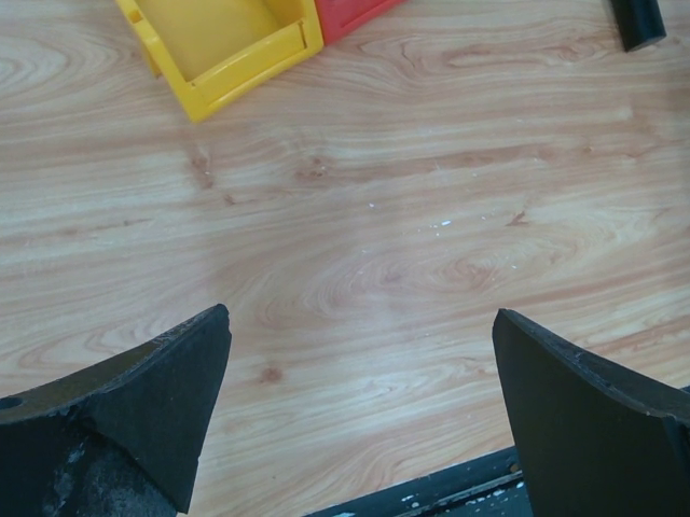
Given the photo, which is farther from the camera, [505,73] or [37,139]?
[505,73]

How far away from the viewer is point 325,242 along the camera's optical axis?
1.269 ft

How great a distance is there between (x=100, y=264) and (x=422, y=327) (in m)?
0.26

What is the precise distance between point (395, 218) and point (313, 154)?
88mm

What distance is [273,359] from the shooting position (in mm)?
371

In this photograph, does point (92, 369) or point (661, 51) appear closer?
point (92, 369)

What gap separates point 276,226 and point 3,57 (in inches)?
8.84

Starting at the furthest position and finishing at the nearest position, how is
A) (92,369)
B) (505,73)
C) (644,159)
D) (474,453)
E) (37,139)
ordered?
(644,159), (505,73), (474,453), (37,139), (92,369)

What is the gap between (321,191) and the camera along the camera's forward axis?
38.9 cm

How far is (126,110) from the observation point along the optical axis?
0.36 metres

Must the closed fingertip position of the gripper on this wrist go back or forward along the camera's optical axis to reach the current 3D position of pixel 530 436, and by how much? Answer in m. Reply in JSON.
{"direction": "back", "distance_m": 0.035}

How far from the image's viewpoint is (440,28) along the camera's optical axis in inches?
16.73

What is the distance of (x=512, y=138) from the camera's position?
43.6cm

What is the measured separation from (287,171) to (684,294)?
0.43m

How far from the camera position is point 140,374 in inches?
3.60

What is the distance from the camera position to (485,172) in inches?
16.80

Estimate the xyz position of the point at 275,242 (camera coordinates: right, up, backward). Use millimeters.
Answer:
(-55, 12, -377)

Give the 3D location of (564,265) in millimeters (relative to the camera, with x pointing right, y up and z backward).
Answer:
(212, -7, -441)

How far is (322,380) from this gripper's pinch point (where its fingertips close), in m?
0.24

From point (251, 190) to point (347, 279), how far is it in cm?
10.6

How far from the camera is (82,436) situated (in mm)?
72

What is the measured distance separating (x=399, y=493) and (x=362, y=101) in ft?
1.11

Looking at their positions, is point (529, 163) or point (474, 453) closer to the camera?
point (474, 453)

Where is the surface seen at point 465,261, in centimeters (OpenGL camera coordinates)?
(10.8, -0.3, -41.6)

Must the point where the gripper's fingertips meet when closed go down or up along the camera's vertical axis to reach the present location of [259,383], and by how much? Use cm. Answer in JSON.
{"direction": "down", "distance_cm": 7.9}

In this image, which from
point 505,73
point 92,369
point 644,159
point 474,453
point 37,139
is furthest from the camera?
point 644,159

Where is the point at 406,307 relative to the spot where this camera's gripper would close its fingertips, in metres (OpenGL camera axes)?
(0.048, -0.023, -0.251)
